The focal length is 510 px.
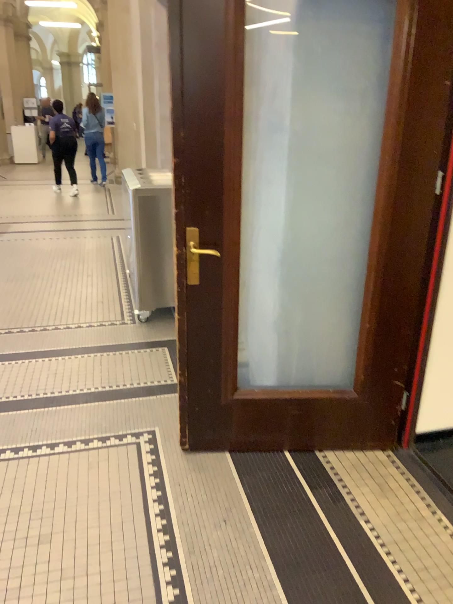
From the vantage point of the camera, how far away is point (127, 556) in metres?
1.83

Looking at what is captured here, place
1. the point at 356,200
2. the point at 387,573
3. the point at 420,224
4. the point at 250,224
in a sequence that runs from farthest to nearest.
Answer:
the point at 250,224, the point at 356,200, the point at 420,224, the point at 387,573

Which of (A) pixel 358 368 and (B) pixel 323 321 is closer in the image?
(A) pixel 358 368

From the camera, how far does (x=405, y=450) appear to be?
241cm

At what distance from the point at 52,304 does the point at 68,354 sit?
97 cm

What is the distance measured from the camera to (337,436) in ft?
7.86

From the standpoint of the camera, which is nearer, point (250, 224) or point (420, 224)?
point (420, 224)

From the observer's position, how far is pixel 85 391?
291cm

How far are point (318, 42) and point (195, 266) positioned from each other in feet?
3.29

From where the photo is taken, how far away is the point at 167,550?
1861mm

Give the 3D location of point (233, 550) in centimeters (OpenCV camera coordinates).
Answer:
(2, 92, 187)

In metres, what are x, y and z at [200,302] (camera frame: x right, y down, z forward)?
(-0.11, 0.01, 2.11)

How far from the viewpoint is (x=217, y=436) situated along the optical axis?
2.37 meters

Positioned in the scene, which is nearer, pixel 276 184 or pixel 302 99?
pixel 302 99

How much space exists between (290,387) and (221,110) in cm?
137

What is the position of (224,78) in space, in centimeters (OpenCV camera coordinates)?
(-1, -80, 182)

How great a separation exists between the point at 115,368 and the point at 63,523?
1.29m

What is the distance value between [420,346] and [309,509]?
850 mm

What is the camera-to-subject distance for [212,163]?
6.35ft

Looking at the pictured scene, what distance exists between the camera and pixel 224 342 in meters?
2.17

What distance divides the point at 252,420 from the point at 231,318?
53cm

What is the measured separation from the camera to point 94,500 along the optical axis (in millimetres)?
2098

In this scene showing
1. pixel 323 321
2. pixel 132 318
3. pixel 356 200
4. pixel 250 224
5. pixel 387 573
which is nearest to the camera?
pixel 387 573
